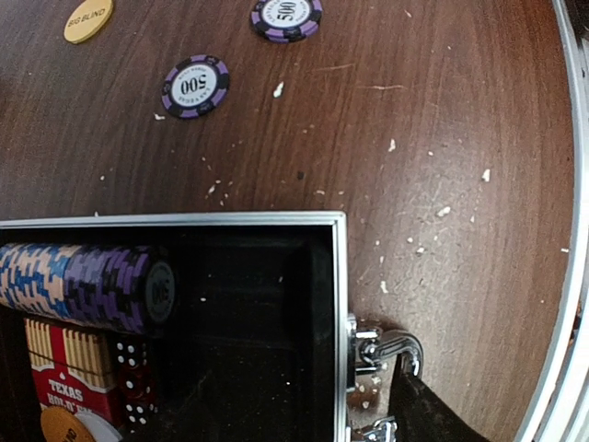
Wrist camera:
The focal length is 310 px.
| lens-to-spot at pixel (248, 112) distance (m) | 0.148 |
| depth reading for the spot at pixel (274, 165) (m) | 0.146 |
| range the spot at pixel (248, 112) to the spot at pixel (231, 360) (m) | 0.120 |
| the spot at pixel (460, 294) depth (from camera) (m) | 0.137 |
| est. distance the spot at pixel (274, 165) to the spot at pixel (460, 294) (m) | 0.111 |
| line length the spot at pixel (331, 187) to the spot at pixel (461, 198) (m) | 0.066 |
